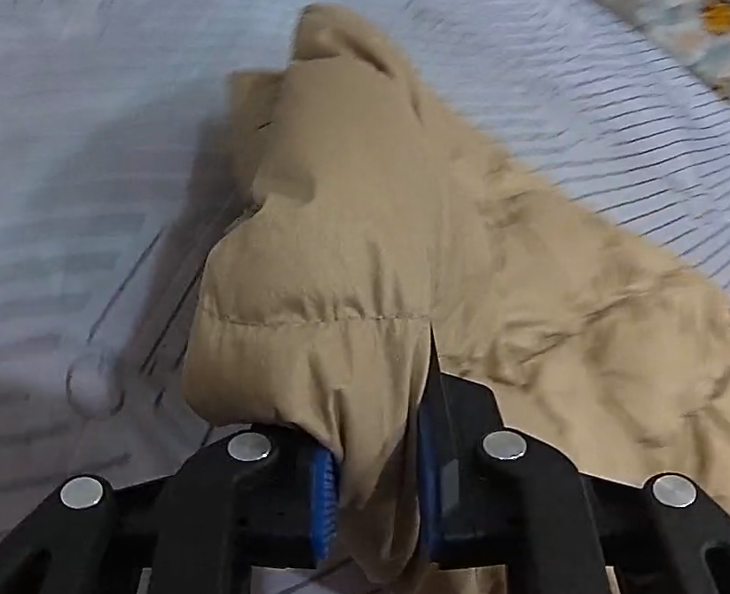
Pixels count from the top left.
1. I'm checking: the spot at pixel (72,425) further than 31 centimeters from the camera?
no
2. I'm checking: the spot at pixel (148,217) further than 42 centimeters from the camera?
no
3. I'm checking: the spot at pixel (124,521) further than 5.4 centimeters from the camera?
yes
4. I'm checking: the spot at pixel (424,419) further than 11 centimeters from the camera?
no
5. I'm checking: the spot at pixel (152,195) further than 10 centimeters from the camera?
yes
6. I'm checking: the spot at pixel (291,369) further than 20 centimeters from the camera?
no
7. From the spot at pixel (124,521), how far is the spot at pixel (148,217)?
23.9 centimeters
